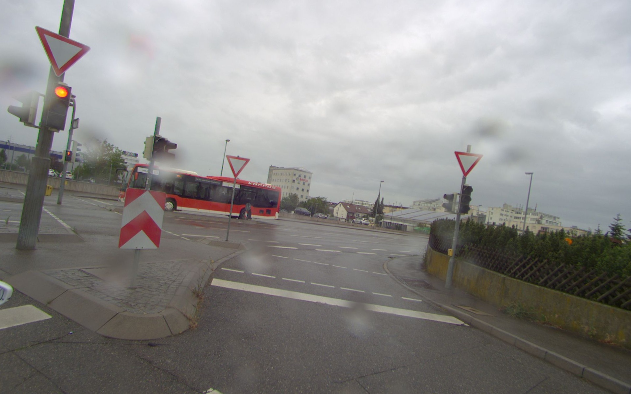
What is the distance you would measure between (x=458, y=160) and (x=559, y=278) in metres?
4.24

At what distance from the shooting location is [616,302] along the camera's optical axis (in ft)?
19.2

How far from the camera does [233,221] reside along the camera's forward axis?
2334 centimetres

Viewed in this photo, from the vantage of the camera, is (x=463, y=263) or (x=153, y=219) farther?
(x=463, y=263)

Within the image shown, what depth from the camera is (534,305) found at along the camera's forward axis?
7.02m

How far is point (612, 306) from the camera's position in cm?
595

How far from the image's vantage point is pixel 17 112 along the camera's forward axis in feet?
18.9

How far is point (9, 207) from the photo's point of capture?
12.8 metres

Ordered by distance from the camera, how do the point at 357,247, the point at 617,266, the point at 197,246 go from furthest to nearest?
the point at 357,247
the point at 197,246
the point at 617,266

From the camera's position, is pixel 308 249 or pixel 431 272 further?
pixel 308 249

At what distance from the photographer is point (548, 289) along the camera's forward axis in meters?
6.91

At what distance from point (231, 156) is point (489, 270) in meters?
8.69

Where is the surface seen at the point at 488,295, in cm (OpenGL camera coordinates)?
(448, -226, -845)

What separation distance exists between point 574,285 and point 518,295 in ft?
4.12

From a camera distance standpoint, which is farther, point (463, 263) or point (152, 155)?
point (463, 263)

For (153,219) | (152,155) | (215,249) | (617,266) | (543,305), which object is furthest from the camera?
(215,249)

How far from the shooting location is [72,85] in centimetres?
627

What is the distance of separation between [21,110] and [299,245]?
38.1 feet

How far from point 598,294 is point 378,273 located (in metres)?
5.91

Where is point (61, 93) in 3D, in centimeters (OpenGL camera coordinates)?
(-475, 201, -603)

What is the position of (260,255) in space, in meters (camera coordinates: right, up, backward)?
(-1.79, -1.52, -10.23)

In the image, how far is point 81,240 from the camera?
7.85m

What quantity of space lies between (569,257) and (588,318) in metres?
1.35
